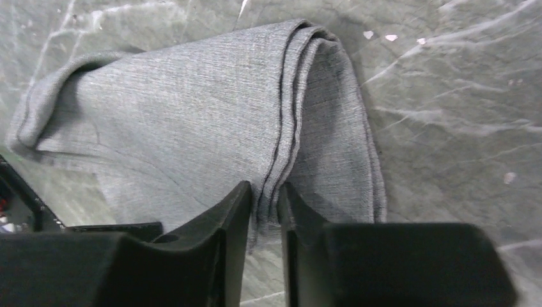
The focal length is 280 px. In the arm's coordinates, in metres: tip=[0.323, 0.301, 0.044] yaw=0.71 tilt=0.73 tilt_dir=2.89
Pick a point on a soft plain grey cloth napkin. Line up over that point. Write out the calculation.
Soft plain grey cloth napkin: at (190, 118)
Spot straight below the gripper: (265, 187)
Error right in the image ≈ -0.052 m
Error up in the image ≈ 0.033 m
Image right, in the arm's axes = (cos(yaw), sin(yaw)) = (cos(0.71), sin(0.71)) = (0.758, 0.652)
Image up, in the arm's axes = (-sin(yaw), cos(yaw)) = (-0.652, 0.758)
Move = error right × image right + error up × image up = -0.052 × (0.758, 0.652) + 0.033 × (-0.652, 0.758) = (-0.061, -0.009) m
Target = tip + move = (0.323, 0.301) + (-0.061, -0.009) = (0.262, 0.292) m
Distance to move = √((-0.061)² + (-0.009)²) = 0.062 m
Lined up before the move (within 0.02 m)? 0.062 ≥ 0.02, so no
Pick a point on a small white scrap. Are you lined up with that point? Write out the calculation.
Small white scrap: at (511, 176)
Spot straight below the gripper: (265, 187)
Error right in the image ≈ 0.110 m
Error up in the image ≈ 0.013 m
Image right, in the arm's axes = (cos(yaw), sin(yaw)) = (cos(0.71), sin(0.71)) = (0.758, 0.652)
Image up, in the arm's axes = (-sin(yaw), cos(yaw)) = (-0.652, 0.758)
Move = error right × image right + error up × image up = 0.110 × (0.758, 0.652) + 0.013 × (-0.652, 0.758) = (0.075, 0.082) m
Target = tip + move = (0.323, 0.301) + (0.075, 0.082) = (0.398, 0.383) m
Distance to move = √(0.075² + 0.082²) = 0.111 m
Lined up (within 0.02 m)? 0.111 ≥ 0.02, so no
